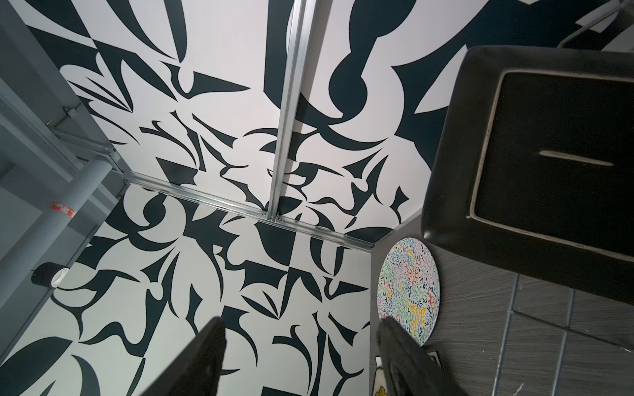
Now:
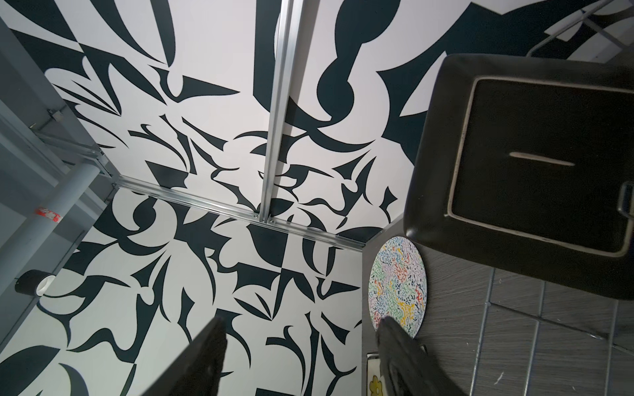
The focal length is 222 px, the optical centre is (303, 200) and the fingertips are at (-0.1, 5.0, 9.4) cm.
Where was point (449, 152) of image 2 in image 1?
[473, 150]
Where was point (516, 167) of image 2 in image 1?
[547, 166]
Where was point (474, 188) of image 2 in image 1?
[500, 188]
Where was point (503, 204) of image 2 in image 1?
[531, 206]
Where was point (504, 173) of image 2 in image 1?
[533, 173]
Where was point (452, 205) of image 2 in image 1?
[475, 207]
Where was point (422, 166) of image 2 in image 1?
[442, 164]
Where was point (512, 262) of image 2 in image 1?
[540, 269]
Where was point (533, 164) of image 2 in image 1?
[566, 163]
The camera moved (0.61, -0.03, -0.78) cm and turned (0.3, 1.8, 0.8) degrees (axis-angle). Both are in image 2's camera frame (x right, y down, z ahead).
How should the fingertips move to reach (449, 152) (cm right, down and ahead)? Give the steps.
In image 1: (473, 150)
Lens distortion: small
Corrected for the turn = (473, 150) rotated by (-0.3, -1.8, -0.8) degrees = (461, 150)
Parallax in x = 461 - 449 = 12 px
Pixels from centre = 461 - 303 = 158 px
Depth = (focal length * move right - pixels from centre * move ahead) / parallax = (222 * 0.61 - 158 * (-0.78)) / 12 = (135.42 - (-123.24)) / 12 = 258.66 / 12 = 21.6 cm
Right of the camera: about 14.4 cm
Down from the camera: about -4.4 cm
From the fingertips = (right, down, depth) - fingertips = (14.4, -4.4, 21.6) - (-0.1, 5.0, 9.4) = (14.5, -9.4, 12.2) cm
Would the fingertips close on that exact spot? no
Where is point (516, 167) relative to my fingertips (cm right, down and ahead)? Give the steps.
In image 1: (547, 166)
Lens distortion: small
Corrected for the turn = (547, 166) rotated by (-0.3, -1.8, -0.8) degrees = (531, 165)
Parallax in x = 531 - 516 = 15 px
Pixels from centre = 531 - 303 = 228 px
Depth = (focal length * move right - pixels from centre * move ahead) / parallax = (222 * 0.61 - 228 * (-0.78)) / 15 = (135.42 - (-177.84)) / 15 = 313.26 / 15 = 20.9 cm
Right of the camera: about 20.2 cm
Down from the camera: about -3.0 cm
From the fingertips = (right, down, depth) - fingertips = (20.2, -3.0, 20.9) - (-0.1, 5.0, 9.4) = (20.3, -8.0, 11.5) cm
Would the fingertips close on that exact spot? no
